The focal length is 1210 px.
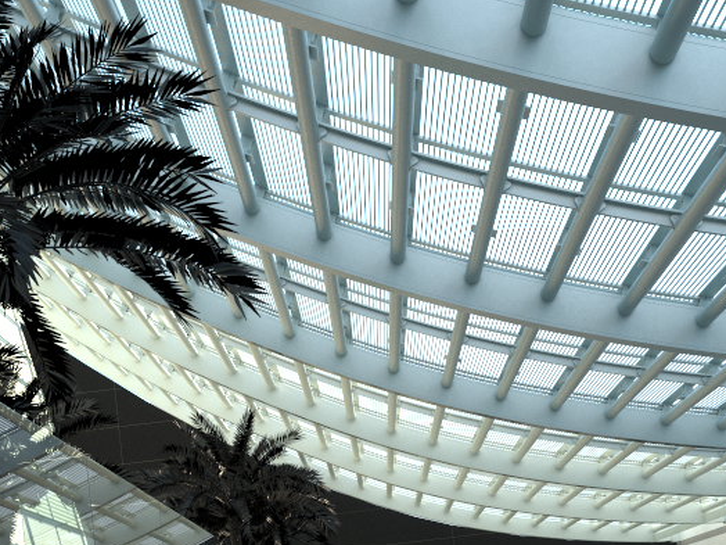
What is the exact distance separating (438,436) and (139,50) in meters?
18.1

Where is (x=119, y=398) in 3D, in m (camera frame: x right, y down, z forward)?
(-8.08, 4.08, 40.34)

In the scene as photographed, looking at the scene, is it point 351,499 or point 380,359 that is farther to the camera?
point 351,499

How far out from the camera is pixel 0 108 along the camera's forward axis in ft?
28.9

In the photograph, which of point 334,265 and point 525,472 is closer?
point 334,265

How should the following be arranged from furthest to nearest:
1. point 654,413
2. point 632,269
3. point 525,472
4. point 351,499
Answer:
point 351,499
point 525,472
point 654,413
point 632,269

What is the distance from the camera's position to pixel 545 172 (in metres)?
12.7

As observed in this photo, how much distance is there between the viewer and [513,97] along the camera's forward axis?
10515 mm

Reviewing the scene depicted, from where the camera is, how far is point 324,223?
49.2ft

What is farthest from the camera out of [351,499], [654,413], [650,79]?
[351,499]

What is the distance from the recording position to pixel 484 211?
13029 mm

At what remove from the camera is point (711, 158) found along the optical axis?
11.7 meters

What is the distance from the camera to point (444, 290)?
15349 millimetres

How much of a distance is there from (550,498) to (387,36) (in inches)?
974

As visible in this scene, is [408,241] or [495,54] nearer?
[495,54]

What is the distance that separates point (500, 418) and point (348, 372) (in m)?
2.76

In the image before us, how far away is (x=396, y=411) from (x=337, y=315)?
6.54 meters

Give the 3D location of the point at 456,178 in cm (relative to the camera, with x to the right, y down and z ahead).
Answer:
(93, -89, 1264)

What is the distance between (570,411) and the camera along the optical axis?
827 inches

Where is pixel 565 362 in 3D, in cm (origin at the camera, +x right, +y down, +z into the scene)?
(302, 132, 1828)

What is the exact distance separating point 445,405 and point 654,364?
4.73 metres

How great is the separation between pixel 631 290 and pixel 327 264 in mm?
3695

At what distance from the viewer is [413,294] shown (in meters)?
15.4
